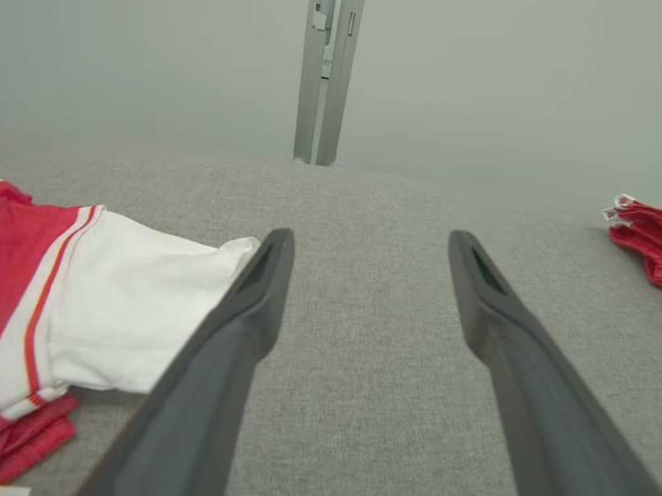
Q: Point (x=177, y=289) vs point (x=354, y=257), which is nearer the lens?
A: Point (x=177, y=289).
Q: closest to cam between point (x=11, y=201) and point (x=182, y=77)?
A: Point (x=11, y=201).
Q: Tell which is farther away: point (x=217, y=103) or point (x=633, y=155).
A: Point (x=633, y=155).
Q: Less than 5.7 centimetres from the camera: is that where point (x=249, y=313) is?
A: No.
